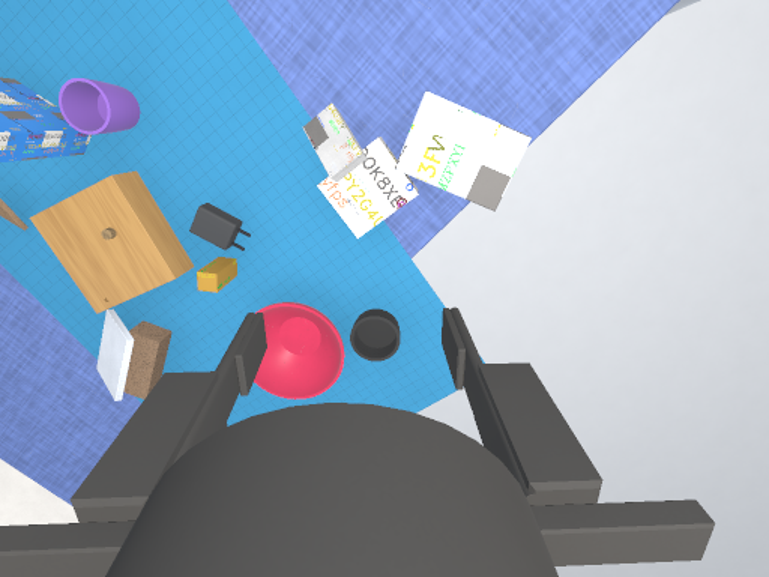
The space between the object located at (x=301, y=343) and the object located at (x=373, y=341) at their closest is 11 millimeters.
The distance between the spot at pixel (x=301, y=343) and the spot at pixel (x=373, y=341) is 94 millimeters.
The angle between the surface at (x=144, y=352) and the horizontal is 0°.
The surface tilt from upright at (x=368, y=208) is 90°.
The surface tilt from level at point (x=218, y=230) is 0°.
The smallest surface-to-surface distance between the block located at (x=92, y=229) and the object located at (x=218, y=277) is 31 millimeters.
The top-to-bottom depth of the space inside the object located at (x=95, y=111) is 49 millimeters.
